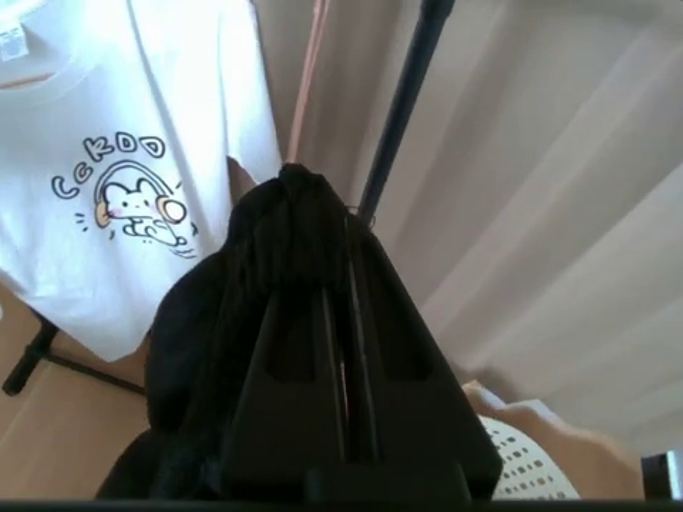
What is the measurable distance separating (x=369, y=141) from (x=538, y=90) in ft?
0.767

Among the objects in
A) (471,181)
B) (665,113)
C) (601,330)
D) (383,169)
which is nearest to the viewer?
(383,169)

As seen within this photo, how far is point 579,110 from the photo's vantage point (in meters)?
0.607

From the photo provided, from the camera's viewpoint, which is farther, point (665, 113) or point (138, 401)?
point (138, 401)

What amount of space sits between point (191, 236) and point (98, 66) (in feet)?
0.976

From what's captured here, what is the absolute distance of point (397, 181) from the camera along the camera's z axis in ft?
2.746

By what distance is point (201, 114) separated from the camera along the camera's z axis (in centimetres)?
60.0

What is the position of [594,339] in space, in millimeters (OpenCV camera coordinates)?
(519, 172, 1011)

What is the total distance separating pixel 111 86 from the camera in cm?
51.3

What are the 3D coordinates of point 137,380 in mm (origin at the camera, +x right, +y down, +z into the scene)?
(-567, 346, 1245)

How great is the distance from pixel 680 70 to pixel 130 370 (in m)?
1.319

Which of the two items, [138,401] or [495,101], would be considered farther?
[138,401]

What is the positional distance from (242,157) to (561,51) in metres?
0.439

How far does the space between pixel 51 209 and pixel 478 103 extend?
23.88 inches

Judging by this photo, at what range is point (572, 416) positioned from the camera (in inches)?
53.89

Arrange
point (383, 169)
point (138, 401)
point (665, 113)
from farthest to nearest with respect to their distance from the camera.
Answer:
point (138, 401) > point (665, 113) > point (383, 169)

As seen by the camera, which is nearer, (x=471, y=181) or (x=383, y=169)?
(x=383, y=169)

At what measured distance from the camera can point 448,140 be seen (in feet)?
2.444

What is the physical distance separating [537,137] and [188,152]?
18.68 inches

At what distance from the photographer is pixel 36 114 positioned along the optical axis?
1.605 feet

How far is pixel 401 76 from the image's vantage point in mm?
387

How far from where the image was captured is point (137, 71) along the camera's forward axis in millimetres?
512

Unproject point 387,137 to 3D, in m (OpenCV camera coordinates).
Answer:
(0.042, -0.109, 0.433)
